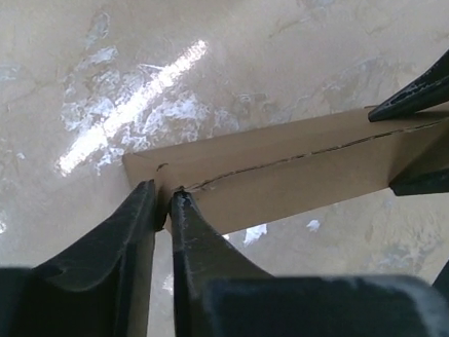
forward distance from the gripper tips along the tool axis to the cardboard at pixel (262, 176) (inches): 0.2
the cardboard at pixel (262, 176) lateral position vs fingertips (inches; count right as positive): 1.5
